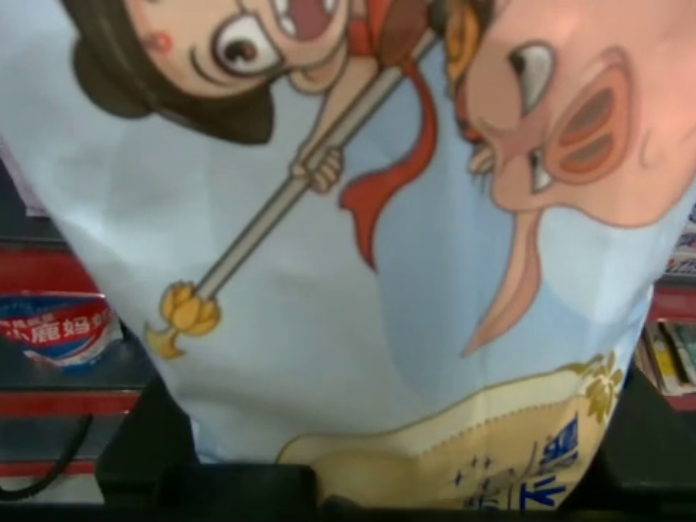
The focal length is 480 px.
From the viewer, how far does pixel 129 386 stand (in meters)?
0.718

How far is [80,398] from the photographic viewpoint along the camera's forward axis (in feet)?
2.306

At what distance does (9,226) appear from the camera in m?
0.368

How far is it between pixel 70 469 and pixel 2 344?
1.409ft

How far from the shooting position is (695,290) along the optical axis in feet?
1.646

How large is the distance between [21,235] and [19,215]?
0.064 ft

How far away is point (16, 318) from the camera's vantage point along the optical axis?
602mm

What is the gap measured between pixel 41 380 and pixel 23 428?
407mm

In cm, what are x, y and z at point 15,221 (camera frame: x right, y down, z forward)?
(-26.4, -3.2, 37.2)

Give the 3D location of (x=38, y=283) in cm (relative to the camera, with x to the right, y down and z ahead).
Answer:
(-24.8, 1.8, 37.6)

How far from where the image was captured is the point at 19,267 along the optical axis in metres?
0.367

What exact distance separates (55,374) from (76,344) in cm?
7.8

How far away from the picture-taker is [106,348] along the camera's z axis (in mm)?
727

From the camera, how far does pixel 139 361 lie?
28.99 inches

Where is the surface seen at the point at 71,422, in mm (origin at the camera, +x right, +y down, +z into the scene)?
(-595, 348, 1011)

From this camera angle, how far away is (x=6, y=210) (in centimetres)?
37.5
